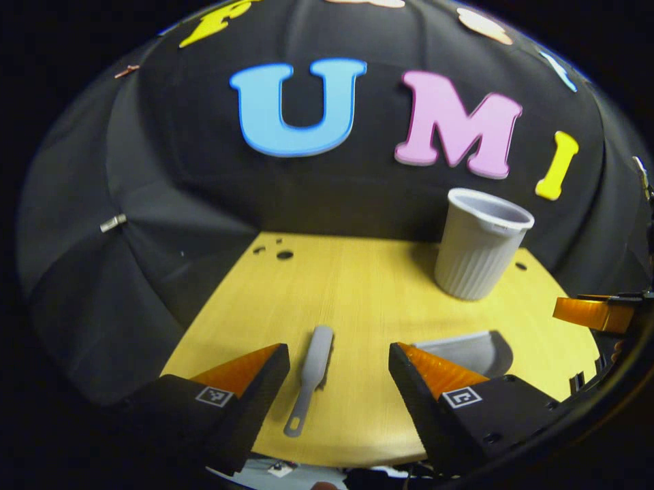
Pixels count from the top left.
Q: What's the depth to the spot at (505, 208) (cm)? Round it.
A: 35
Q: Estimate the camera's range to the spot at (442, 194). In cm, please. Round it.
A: 46
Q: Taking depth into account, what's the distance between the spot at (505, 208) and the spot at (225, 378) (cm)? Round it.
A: 54
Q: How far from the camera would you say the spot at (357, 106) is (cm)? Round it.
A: 36
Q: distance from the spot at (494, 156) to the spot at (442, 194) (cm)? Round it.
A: 18
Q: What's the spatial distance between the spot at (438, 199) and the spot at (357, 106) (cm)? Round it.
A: 31
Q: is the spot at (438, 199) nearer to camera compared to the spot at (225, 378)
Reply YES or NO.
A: NO
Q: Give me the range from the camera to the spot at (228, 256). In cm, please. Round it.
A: 69
